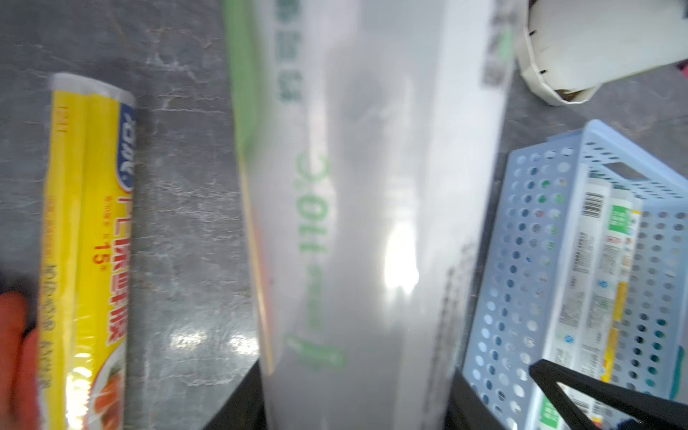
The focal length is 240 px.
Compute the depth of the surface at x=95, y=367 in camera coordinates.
16 cm
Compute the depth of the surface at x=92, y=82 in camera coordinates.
15 cm
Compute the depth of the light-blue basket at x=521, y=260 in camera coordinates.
25 cm
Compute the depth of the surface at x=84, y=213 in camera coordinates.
15 cm
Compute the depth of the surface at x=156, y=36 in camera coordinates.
19 cm
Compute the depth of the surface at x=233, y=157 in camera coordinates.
21 cm
